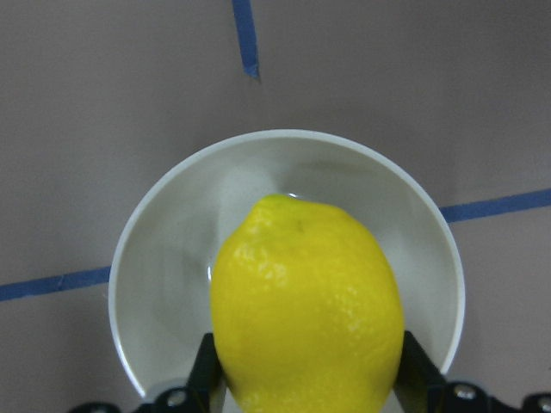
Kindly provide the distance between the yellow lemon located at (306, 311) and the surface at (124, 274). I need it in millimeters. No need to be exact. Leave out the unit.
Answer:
94
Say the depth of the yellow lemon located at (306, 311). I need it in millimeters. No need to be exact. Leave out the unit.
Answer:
117
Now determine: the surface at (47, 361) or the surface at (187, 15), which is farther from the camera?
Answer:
surface at (47, 361)
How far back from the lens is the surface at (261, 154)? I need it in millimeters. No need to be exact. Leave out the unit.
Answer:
194
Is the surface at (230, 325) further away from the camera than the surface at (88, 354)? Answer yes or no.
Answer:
no
